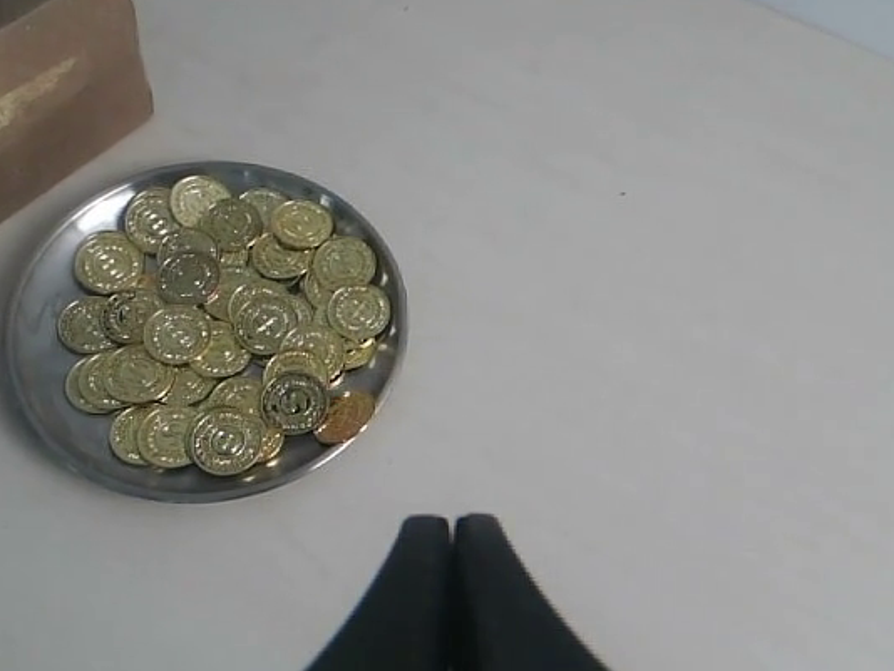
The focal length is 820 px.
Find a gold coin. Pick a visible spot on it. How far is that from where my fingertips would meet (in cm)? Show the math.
Where the fingertips would meet: pixel (456, 580), depth ≈ 12.0 cm
Gold coin: pixel (302, 225), depth ≈ 46.3 cm
Forward = object depth - fingertip depth = 46.3 - 12.0 = 34.3 cm
Right of the fingertips ≈ -8.2 cm
Down from the fingertips ≈ -10.3 cm
Total distance = √(forward² + right² + down²) = √(34.3² + (-8.2)² + (-10.3)²) = 36.7 cm
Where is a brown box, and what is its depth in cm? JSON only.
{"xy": [30, 82], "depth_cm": 41.8}
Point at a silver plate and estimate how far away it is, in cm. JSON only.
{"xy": [37, 362], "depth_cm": 41.7}
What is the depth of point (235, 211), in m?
0.47
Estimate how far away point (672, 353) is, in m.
0.46
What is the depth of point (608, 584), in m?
0.40
